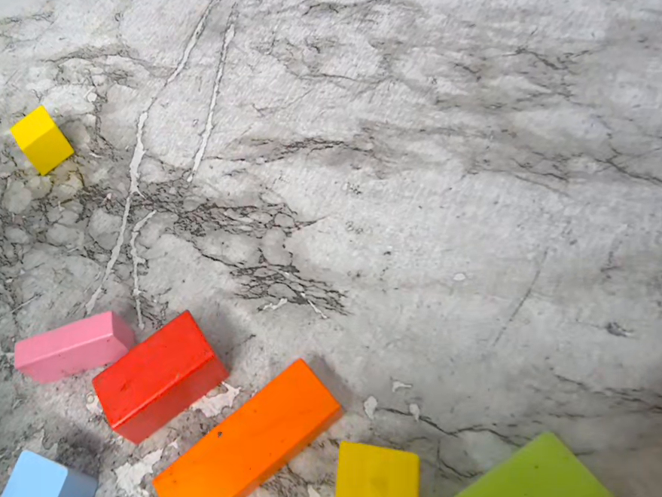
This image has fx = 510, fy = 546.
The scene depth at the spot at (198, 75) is 39.1 centimeters.
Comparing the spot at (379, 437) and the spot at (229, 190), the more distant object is the spot at (229, 190).
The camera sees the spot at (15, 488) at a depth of 20.8 centimeters.
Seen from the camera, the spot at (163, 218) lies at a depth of 32.2 centimeters.
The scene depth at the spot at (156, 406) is 23.1 centimeters.
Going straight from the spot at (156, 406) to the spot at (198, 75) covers 25.6 centimeters.
